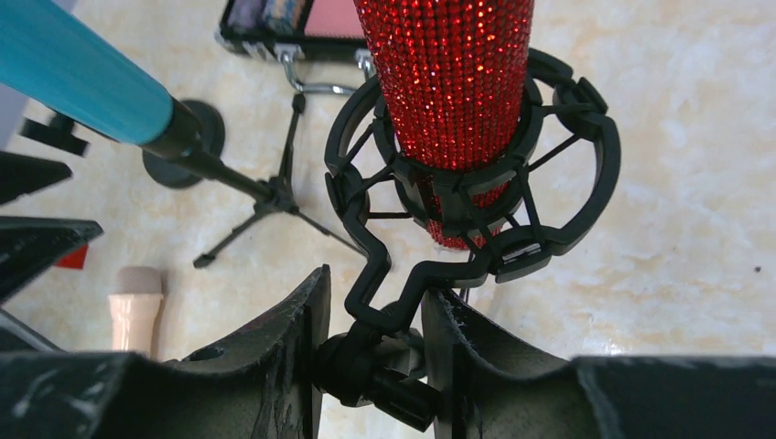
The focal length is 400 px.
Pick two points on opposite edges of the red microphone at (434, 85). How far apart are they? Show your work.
Actual size ~ 3.7 cm
Edges: (381, 85), (523, 85)
Apparent size = 523 - 381 = 142 px
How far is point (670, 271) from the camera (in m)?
0.296
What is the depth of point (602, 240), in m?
0.314
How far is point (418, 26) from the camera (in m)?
0.082
